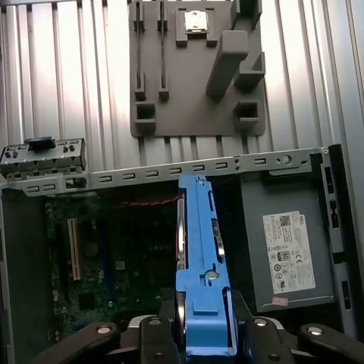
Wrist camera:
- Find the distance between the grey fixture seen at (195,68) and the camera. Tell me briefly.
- Approximately 0.466m.
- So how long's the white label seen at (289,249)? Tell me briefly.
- Around 0.079m long.
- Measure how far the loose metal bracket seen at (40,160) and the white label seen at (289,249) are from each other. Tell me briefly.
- Looks like 0.277m.
